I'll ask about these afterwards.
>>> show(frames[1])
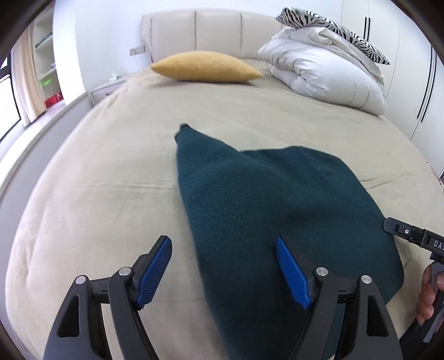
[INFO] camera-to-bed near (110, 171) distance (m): 0.219
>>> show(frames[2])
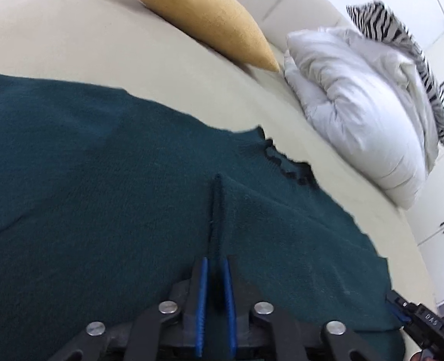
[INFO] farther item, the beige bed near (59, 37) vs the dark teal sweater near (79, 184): beige bed
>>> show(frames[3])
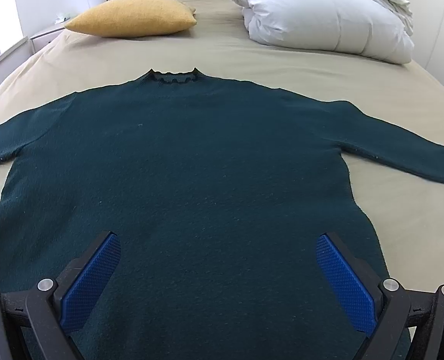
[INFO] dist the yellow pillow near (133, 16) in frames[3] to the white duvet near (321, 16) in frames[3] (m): 0.558
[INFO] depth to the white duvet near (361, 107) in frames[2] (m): 0.450
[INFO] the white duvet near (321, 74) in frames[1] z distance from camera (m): 0.432
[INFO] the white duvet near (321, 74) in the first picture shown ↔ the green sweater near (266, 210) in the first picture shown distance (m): 0.625
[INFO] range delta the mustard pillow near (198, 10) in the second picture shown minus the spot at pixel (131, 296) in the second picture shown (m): 0.282
